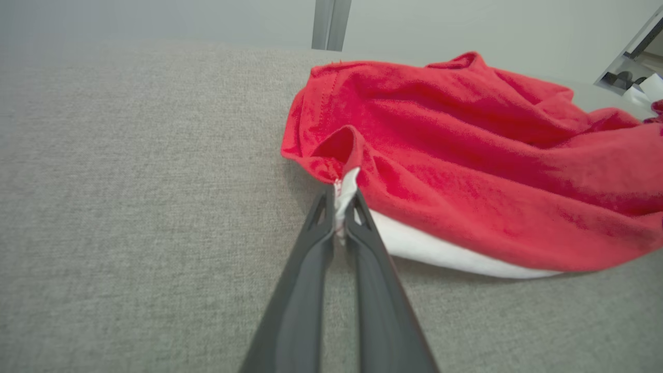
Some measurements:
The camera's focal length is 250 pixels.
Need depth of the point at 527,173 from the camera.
around 5.7 inches
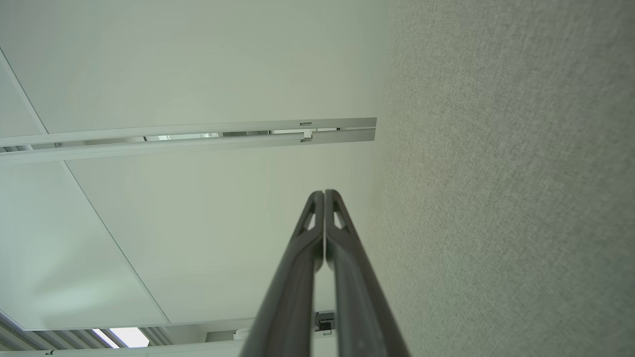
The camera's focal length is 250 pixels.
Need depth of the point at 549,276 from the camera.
around 5.3 inches
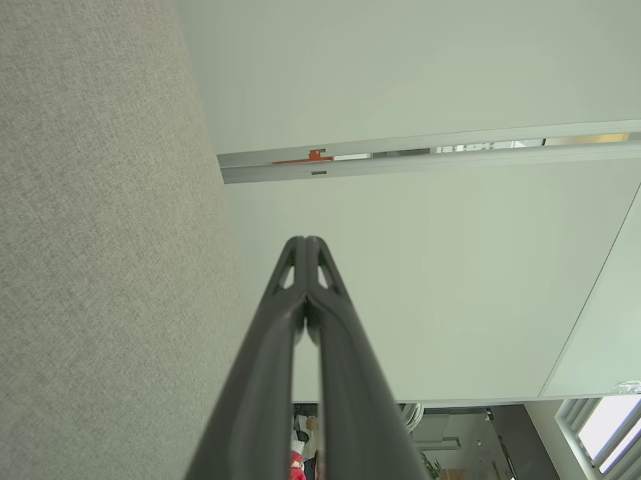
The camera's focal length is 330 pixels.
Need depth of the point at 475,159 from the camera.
around 28.8 inches
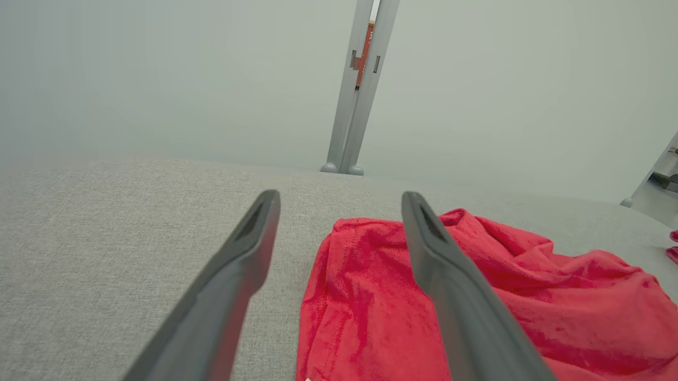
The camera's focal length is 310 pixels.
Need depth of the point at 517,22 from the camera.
around 25.8 inches
